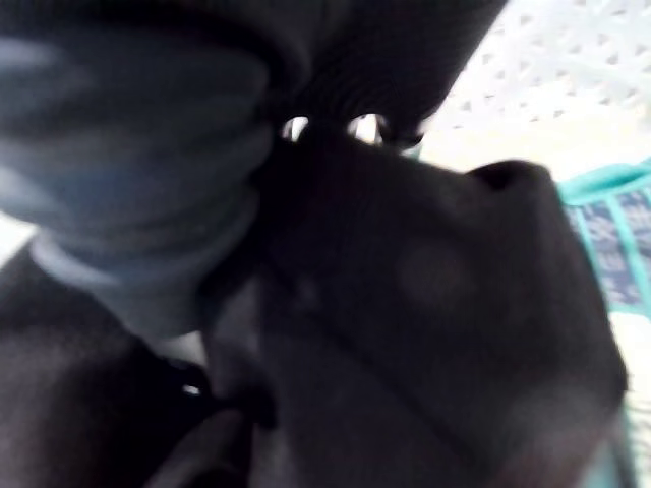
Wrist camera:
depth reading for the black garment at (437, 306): 6.4 cm
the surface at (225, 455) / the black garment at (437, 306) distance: 5.3 cm
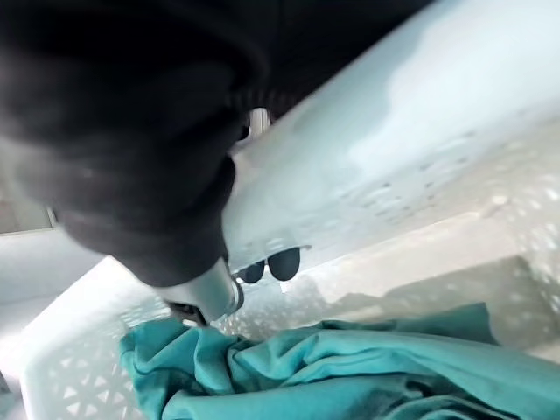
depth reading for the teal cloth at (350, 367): 15.6 cm
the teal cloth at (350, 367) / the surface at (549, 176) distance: 14.1 cm
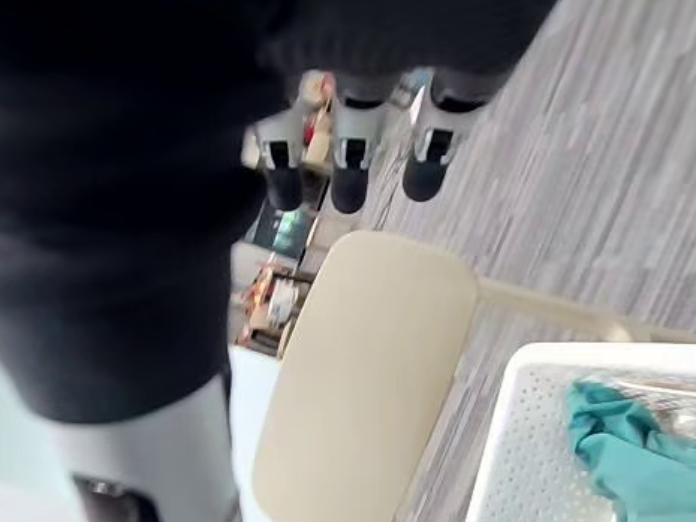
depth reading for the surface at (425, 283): 48.9 cm
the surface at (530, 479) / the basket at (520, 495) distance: 1.7 cm
